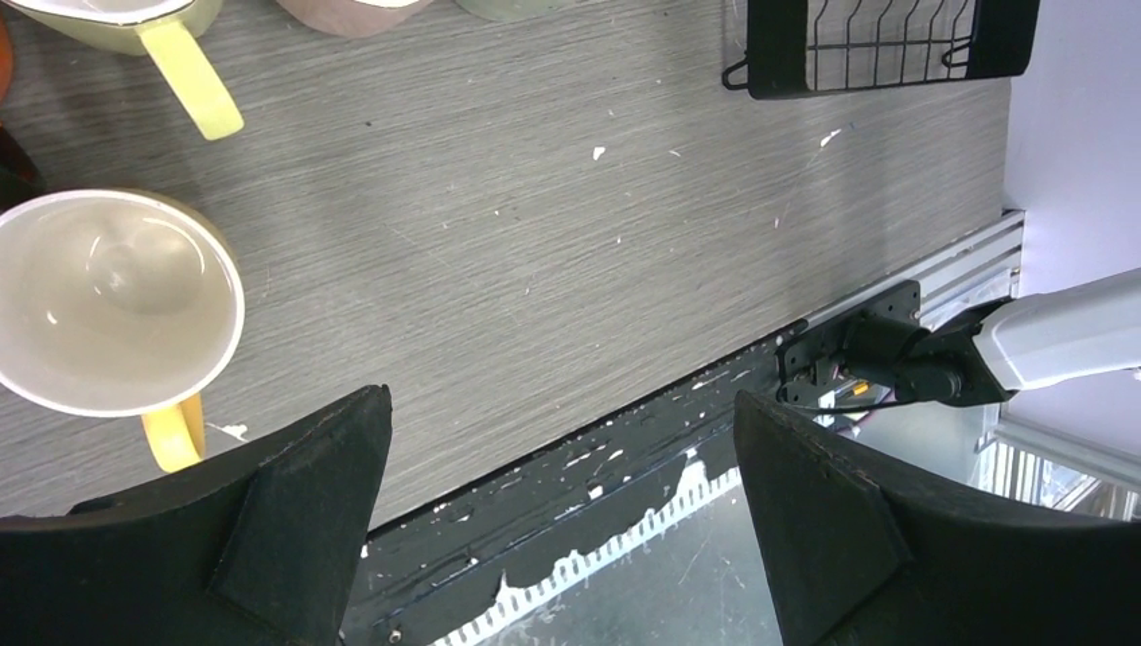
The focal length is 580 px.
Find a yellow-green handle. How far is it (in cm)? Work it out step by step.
Pixel: (168, 41)
Edge pixels: (172, 88), (209, 64)
Size in pixels = √((209 − 172)² + (88 − 64)²) = 44 px
True size ≈ 1.4 cm
Distance from the camera = focal length × true size ÷ size in pixels = 580 × 1.4 ÷ 44 = 18.5 cm
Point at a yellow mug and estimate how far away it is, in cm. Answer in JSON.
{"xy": [120, 283], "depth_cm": 27.5}
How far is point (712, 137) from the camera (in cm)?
43.6
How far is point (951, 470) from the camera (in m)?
0.753
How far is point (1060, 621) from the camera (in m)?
0.054
